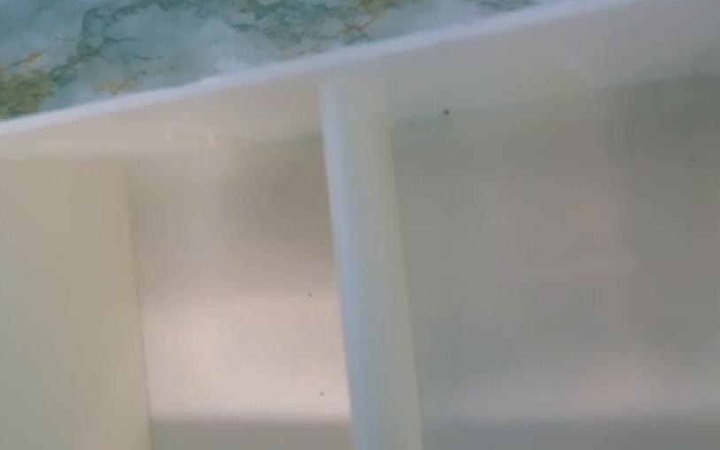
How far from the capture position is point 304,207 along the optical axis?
14.9cm

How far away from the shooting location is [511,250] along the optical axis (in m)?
0.144

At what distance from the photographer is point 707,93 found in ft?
0.455

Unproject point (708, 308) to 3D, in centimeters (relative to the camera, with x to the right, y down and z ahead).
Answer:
(6.9, 1.6, 14.0)

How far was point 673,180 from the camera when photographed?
0.459 ft

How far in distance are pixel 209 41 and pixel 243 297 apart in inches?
2.51

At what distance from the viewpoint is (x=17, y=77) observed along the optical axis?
0.523ft

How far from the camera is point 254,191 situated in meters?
0.151

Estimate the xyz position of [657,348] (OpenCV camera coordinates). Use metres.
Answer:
(0.061, 0.024, 0.141)

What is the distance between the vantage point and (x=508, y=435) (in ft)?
0.477

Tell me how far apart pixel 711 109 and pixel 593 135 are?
22 mm

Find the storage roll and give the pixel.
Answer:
(558,63)

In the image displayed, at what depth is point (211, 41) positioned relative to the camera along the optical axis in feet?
0.498

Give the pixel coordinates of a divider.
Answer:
(364, 337)

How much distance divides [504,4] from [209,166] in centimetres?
7.8
